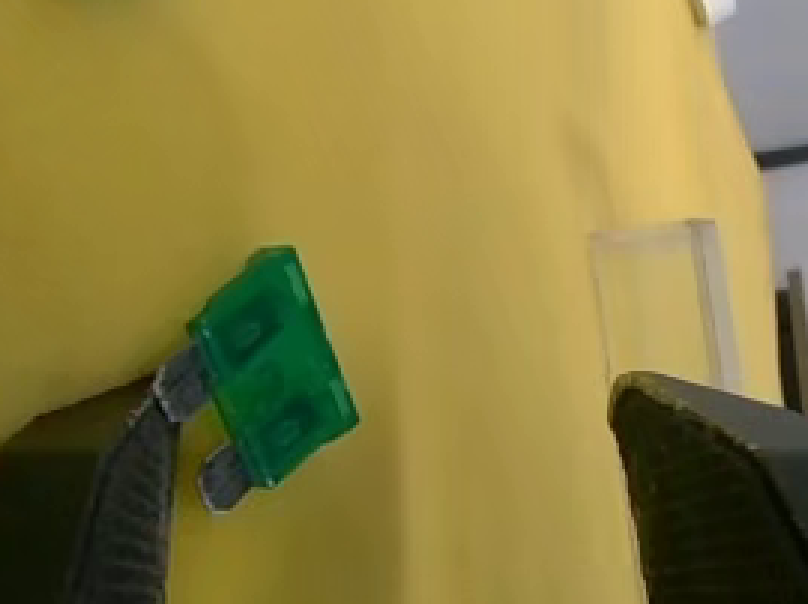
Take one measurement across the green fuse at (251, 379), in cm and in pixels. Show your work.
Real size: about 1.6 cm
Opposite edges: (211, 299), (295, 468)
Size in the image = sqrt((295 - 211)^2 + (468 - 299)^2) = 189 px
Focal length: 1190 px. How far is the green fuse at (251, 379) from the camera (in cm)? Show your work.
Distance from the camera = focal length * real size / size in the image = 1190 * 1.6 / 189 = 10.1 cm
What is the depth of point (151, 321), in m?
0.093
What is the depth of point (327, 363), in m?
0.102
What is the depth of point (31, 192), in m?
0.082
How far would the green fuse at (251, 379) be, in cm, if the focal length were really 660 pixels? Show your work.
Distance from the camera = focal length * real size / size in the image = 660 * 1.6 / 189 = 5.6 cm
